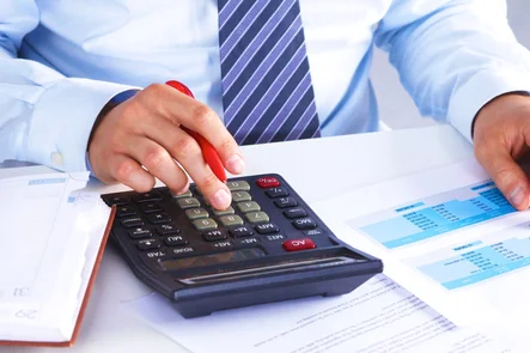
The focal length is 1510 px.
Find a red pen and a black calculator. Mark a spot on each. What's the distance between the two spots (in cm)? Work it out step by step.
Red pen: pixel (201, 140), depth ≈ 101.7 cm
Black calculator: pixel (233, 247), depth ≈ 96.7 cm
Offset across the image ≈ 7.6 cm
Depth offset = 101.7 - 96.7 = 5.0 cm
Distance = √(offset across the image² + depth offset²) = √(7.6² + 5.0²) = 9.1 cm
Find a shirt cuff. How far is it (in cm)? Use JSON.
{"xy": [488, 92], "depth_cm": 122.6}
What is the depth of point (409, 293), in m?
0.981
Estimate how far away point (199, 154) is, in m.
1.005
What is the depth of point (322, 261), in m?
0.958
